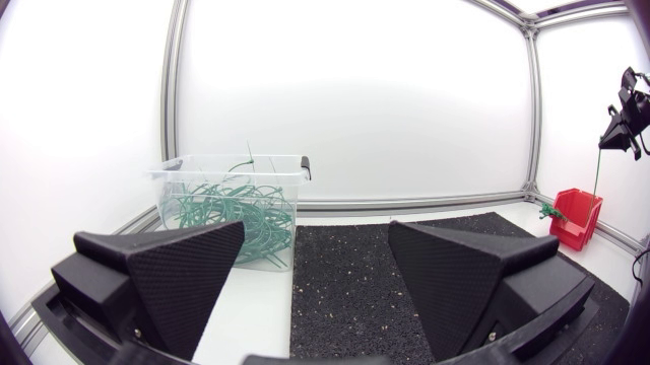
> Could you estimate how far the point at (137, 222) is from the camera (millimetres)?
393
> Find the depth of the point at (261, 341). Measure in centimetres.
20.8
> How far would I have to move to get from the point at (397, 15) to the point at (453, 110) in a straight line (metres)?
0.339
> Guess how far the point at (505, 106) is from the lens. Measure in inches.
24.8
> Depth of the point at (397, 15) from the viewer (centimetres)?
54.9
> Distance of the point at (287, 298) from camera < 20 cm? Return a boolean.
False
